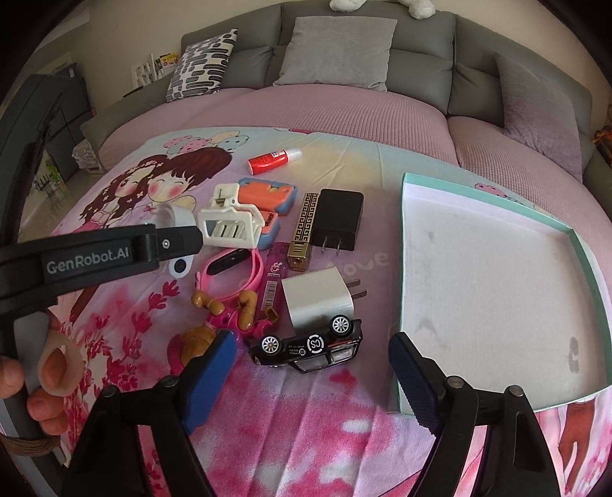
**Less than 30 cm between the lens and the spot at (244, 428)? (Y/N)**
Y

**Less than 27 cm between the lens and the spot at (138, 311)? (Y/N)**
Y

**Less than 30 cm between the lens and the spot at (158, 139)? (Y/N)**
N

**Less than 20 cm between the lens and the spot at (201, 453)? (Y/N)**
Y

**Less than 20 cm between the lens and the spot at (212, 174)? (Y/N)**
N

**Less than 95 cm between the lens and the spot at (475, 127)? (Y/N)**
Y

